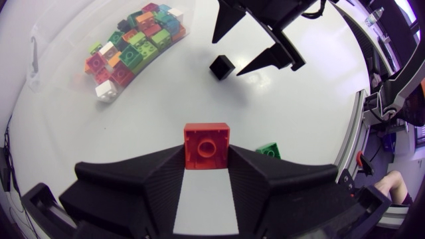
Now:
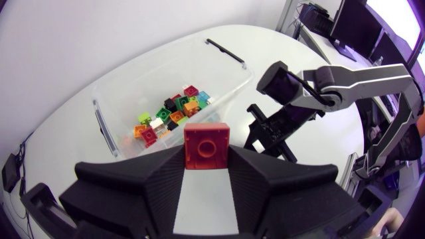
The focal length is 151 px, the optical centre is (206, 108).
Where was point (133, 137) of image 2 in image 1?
[84, 73]
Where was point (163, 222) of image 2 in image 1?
on the gripper
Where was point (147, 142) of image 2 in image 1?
[96, 72]
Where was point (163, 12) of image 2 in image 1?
out of view
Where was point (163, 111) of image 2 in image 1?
[116, 34]
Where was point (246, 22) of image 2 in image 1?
out of view
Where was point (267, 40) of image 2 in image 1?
out of view
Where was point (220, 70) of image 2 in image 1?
out of view
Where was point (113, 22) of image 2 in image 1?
out of view
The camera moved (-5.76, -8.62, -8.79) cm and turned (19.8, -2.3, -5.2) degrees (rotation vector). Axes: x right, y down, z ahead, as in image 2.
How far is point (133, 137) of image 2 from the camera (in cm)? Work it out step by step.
Same point in image 1: (84, 73)
Lens distortion: too large to triangulate
Depth ≈ 33.8 cm
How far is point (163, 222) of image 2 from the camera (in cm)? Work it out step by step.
Same point in image 1: it moves with the camera, so can't triangulate
Depth ≈ 5.3 cm
